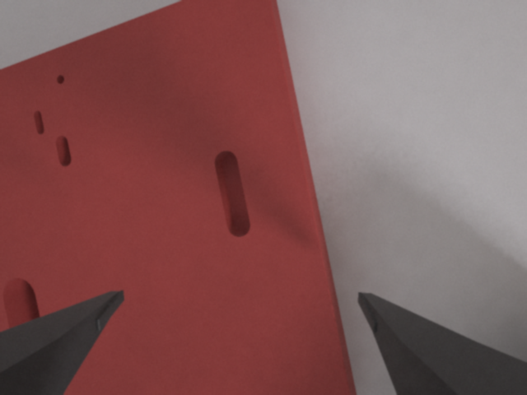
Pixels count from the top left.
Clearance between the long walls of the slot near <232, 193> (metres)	0.01
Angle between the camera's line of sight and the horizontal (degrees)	75
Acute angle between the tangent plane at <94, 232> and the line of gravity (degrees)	90
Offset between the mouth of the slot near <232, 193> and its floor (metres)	0.01
